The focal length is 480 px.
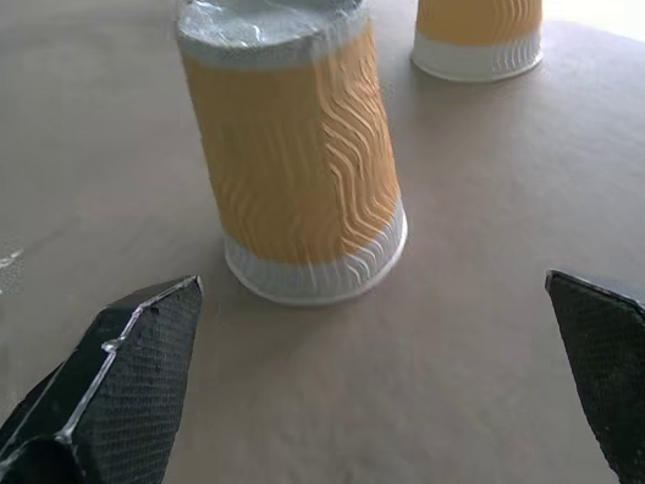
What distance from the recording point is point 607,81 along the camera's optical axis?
23.9 cm

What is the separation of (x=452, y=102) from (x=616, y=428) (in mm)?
198

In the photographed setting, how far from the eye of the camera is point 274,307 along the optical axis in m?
0.169

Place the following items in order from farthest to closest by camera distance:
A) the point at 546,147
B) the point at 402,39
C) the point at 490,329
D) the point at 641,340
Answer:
the point at 402,39 > the point at 546,147 > the point at 490,329 > the point at 641,340

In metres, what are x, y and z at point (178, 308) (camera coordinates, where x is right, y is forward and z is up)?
(-0.027, 0.090, -0.013)

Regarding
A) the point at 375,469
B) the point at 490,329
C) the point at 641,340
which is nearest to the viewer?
the point at 641,340

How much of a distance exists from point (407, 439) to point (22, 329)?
14.6 cm

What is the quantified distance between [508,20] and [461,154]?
8.4 centimetres

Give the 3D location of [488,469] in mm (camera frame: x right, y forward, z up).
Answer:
(43, 123, -59)

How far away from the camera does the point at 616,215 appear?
176 mm

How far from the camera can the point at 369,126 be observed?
14.5 centimetres

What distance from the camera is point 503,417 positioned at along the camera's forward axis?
0.132 metres

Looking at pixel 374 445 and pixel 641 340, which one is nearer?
pixel 641 340

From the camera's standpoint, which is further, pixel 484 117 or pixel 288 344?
pixel 484 117

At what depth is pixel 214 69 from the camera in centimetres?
12.8

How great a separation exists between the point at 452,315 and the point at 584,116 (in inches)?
5.25

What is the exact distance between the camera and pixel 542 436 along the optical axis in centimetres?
12.6

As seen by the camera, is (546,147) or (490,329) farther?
(546,147)

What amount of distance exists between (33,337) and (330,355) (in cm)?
11.1

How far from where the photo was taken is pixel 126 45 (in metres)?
0.354

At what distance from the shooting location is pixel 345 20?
128 mm

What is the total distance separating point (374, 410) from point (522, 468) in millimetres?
41

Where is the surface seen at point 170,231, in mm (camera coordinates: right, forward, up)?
(-65, 205, 4)
